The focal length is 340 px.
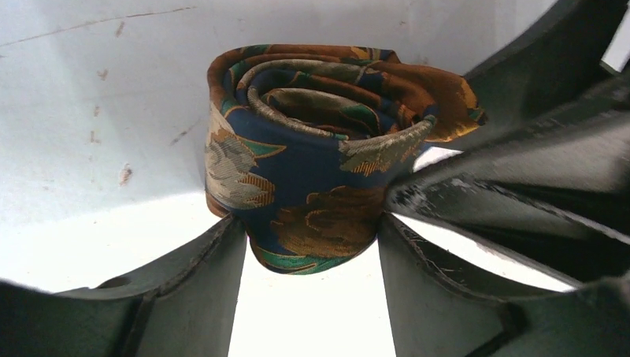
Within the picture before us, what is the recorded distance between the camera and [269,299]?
198 mm

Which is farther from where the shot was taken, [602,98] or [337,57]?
[337,57]

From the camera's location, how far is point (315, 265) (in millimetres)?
135

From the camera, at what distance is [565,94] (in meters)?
0.148

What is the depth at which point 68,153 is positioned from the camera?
144mm

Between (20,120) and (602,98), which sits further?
(20,120)

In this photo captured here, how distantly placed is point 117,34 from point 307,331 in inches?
7.45

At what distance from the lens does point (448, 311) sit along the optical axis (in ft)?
0.225

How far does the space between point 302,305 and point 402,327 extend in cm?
10.9

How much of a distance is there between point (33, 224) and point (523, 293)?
185mm

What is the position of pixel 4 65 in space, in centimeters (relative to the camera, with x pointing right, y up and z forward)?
(-11.7, 4.2, 12.8)

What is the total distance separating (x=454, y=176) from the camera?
0.116 m

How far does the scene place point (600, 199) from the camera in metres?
0.106

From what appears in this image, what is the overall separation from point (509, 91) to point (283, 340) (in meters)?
0.188

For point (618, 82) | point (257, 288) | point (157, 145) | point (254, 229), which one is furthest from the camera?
point (257, 288)

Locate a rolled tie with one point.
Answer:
(313,146)

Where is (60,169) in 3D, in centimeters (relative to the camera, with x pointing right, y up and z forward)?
(-10.9, 0.4, 14.5)

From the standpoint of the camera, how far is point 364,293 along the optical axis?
0.710 feet
